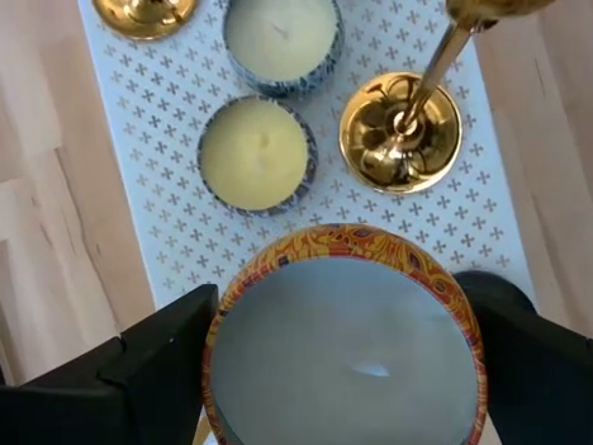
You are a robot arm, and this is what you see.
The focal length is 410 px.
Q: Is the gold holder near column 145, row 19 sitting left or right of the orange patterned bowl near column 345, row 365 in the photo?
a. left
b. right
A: a
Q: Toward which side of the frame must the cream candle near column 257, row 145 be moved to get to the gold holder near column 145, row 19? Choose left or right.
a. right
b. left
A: b
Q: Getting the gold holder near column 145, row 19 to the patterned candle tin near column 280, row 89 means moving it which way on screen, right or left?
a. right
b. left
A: a
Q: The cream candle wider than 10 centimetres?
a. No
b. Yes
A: a
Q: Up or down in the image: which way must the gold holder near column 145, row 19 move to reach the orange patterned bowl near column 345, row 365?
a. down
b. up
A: a
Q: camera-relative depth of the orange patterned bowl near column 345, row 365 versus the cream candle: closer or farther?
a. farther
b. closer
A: b
